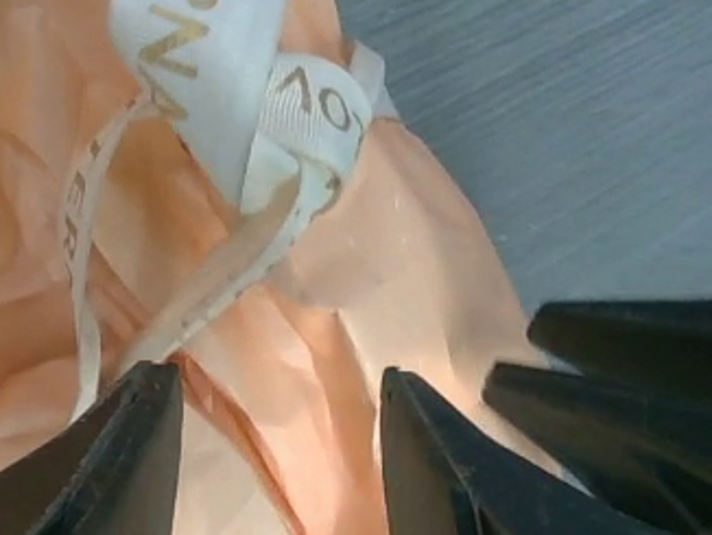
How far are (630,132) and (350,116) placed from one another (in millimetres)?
160

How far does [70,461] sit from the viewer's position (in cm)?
9.6

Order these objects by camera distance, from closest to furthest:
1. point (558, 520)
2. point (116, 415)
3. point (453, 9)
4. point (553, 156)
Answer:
1. point (558, 520)
2. point (116, 415)
3. point (453, 9)
4. point (553, 156)

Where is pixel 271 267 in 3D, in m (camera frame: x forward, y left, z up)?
(0.159, 0.016, 0.000)

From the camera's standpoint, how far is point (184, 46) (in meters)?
0.126

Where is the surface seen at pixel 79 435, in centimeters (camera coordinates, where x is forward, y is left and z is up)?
(10.5, 3.5, -2.1)

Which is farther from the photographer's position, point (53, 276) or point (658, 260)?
point (658, 260)

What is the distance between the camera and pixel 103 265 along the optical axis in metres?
0.164

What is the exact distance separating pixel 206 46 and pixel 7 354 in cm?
8.0

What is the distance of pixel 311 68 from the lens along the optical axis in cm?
15.6

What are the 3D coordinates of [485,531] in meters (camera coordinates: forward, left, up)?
(0.079, -0.012, -0.024)

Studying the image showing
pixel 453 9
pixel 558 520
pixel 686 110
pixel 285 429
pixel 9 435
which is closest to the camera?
pixel 558 520

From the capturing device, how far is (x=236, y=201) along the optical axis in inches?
5.87

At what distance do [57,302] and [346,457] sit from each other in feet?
0.240

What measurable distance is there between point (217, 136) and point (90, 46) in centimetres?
3.1

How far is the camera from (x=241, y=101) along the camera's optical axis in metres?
0.133

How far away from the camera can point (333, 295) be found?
0.178m

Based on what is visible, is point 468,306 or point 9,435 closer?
point 9,435

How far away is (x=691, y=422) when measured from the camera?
152 mm

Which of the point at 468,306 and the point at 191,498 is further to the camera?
the point at 468,306

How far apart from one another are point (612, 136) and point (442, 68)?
0.073 meters

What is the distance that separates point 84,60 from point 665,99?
21.2 centimetres

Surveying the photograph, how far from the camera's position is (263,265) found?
157 millimetres
